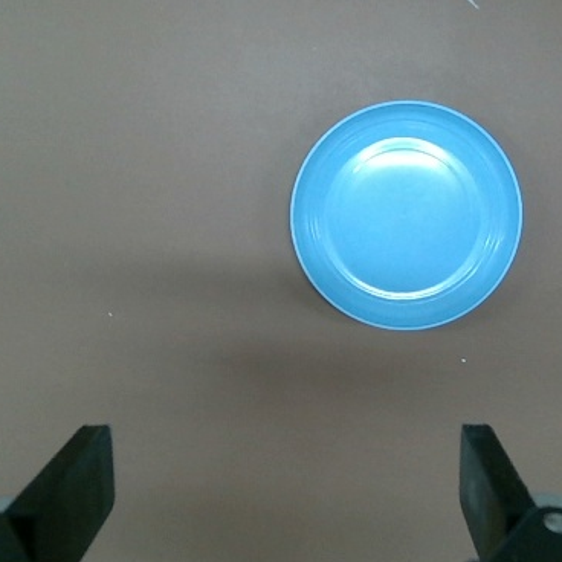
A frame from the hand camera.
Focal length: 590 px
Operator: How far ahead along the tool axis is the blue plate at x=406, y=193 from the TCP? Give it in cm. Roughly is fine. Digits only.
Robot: 36
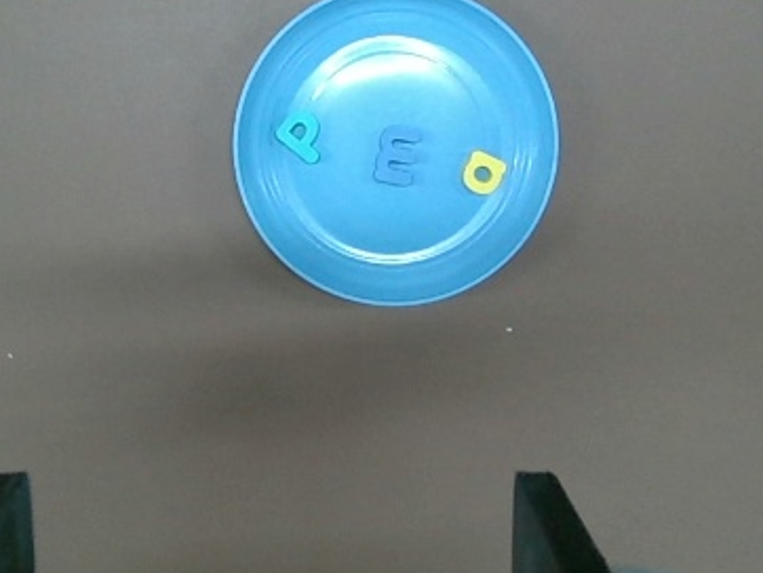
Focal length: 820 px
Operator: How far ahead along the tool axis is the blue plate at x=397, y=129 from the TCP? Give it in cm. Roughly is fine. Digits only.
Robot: 36
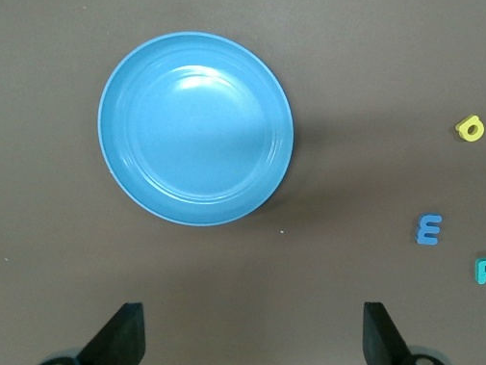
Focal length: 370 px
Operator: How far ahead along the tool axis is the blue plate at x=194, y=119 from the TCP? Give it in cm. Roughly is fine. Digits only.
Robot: 24
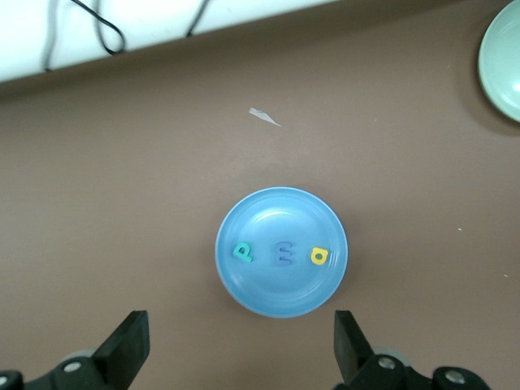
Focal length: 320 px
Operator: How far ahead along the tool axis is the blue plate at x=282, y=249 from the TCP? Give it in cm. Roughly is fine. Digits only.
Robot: 32
